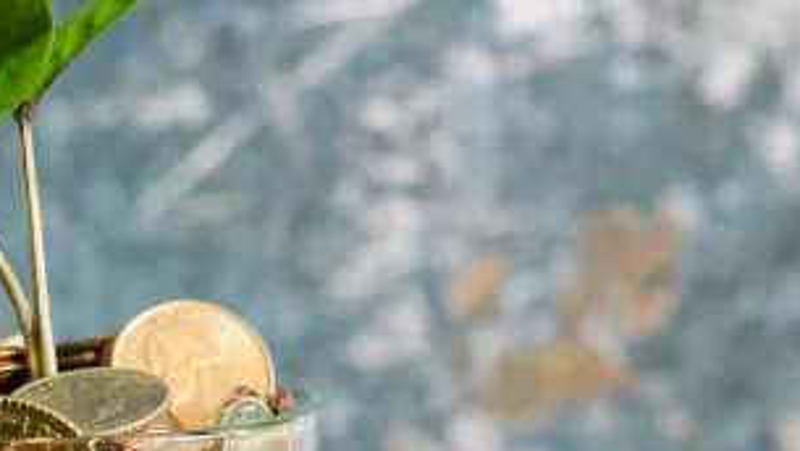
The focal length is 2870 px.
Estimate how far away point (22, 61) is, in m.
0.334
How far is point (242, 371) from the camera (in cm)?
35.7
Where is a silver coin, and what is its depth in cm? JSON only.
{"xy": [103, 399], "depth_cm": 32.9}
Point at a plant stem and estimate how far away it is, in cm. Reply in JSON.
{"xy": [38, 250], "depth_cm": 35.2}
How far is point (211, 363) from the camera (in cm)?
35.7
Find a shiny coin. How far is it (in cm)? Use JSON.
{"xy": [1, 441], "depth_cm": 32.0}
